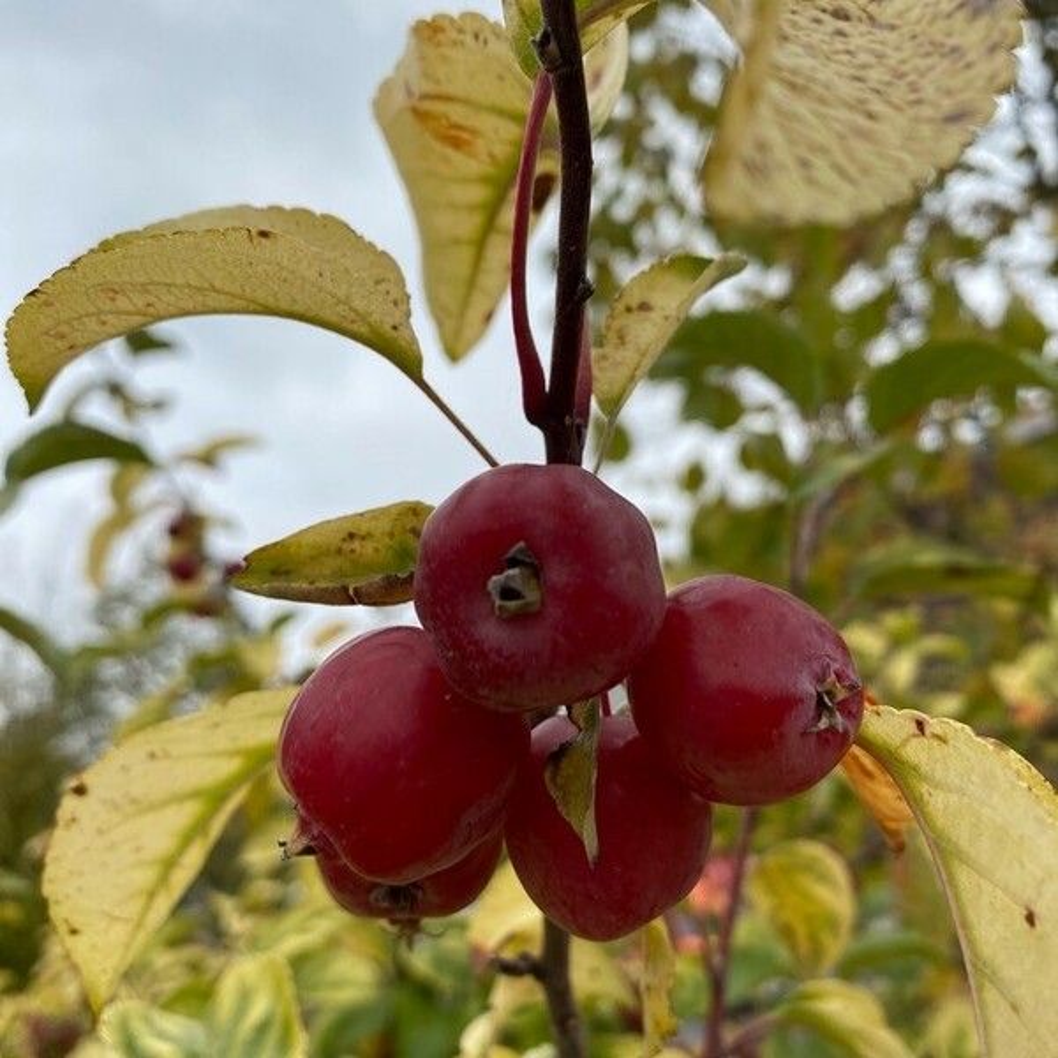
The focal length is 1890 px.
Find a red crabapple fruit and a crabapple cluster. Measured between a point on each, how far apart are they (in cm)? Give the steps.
Red crabapple fruit: pixel (538, 586), depth ≈ 21.7 cm
Crabapple cluster: pixel (501, 730), depth ≈ 23.6 cm
Offset in the image plane ≈ 1.9 cm
Depth offset = 23.6 − 21.7 = 1.9 cm
Total distance = √(offset in the image plane² + depth offset²) = √(1.9² + 1.9²) = 2.7 cm
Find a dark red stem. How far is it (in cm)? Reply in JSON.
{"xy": [522, 249], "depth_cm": 25.1}
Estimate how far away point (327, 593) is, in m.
0.250
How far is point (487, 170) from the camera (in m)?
0.304
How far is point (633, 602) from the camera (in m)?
0.219
